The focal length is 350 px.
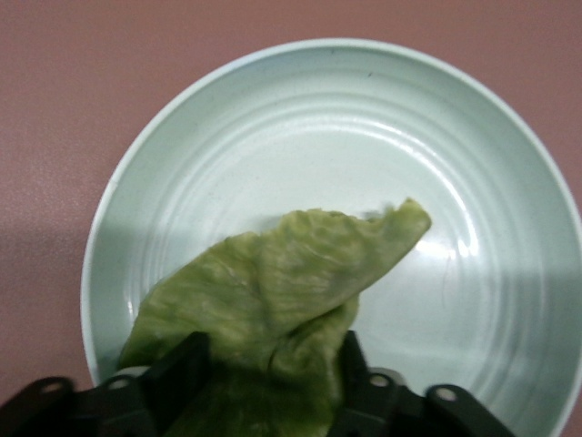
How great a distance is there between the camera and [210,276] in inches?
5.58

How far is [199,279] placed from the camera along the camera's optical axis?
142mm

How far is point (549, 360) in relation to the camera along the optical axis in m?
0.157

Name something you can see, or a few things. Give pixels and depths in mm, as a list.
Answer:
- mint plate (473, 137): 166 mm
- crinkled leaf (283, 291): 139 mm

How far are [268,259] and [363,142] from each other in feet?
0.239

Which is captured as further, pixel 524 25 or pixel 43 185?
pixel 524 25

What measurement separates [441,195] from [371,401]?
0.107 metres

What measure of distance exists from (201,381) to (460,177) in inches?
5.86

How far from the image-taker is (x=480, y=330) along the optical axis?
167 mm

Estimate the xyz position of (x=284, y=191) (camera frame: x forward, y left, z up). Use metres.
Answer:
(0.162, 0.004, 0.014)

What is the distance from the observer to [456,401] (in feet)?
0.330

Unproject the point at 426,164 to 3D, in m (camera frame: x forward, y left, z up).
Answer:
(0.170, -0.064, 0.028)

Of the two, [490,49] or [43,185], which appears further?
[490,49]

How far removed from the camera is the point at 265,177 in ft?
0.529

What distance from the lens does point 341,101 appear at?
16.2 cm

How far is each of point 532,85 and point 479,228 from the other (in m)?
0.083

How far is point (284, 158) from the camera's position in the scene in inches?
6.39
